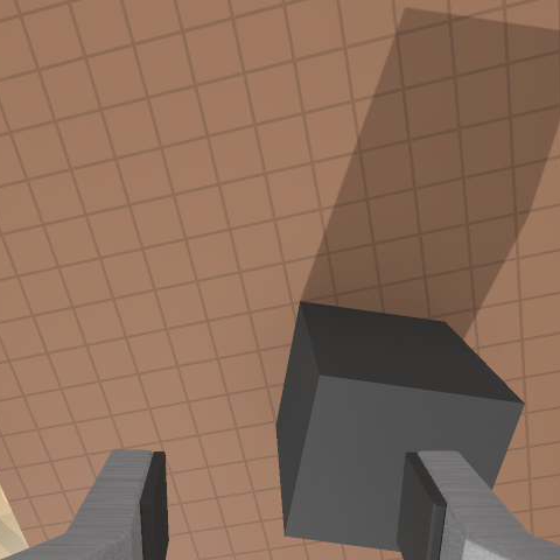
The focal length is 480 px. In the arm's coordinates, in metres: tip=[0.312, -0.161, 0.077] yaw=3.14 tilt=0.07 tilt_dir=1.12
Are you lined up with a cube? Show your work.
Cube: pixel (377, 415)
Spot straight below the gripper: (270, 338)
Offset right in the picture ~ 0.026 m
Offset up in the picture ~ 0.004 m
Picture right, in the arm's axes = (cos(yaw), sin(yaw)) = (cos(3.14), sin(3.14)) = (-1.000, 0.002)
Picture up, in the arm's axes = (-sin(yaw), cos(yaw)) = (-0.002, -1.000)
Move = offset right * picture right + offset up * picture up = 0.026 * (-1.000, 0.002) + 0.004 * (-0.002, -1.000) = (-0.026, -0.004) m
New position = tip + move = (0.312, -0.161) + (-0.026, -0.004) = (0.286, -0.165) m
Length of the move = sqrt((-0.026)**2 + (-0.004)**2) = 0.026 m
Lined up (within 0.02 m)? 0.026 >= 0.02, so no
